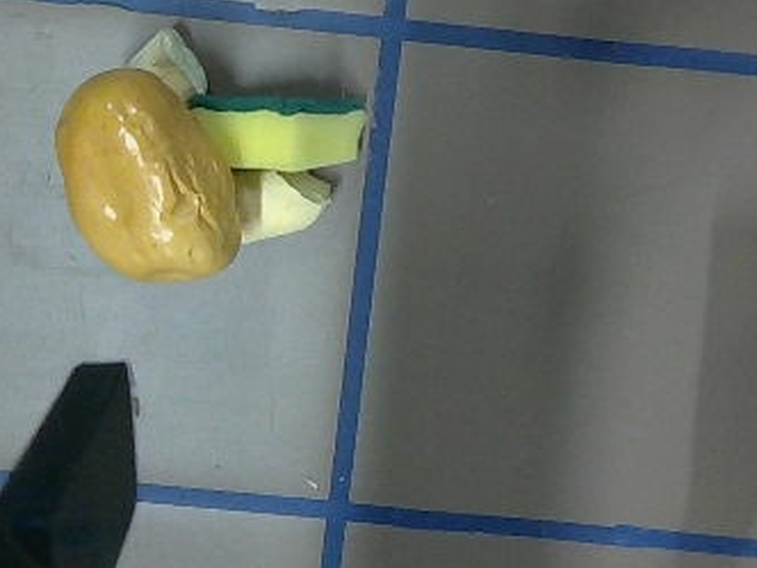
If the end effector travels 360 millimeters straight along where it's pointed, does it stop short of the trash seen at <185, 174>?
Nope.
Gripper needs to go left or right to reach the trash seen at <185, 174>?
Left.
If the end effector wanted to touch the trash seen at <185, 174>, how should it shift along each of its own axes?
91 millimeters to the left, then 29 millimeters down, then 253 millimeters forward.
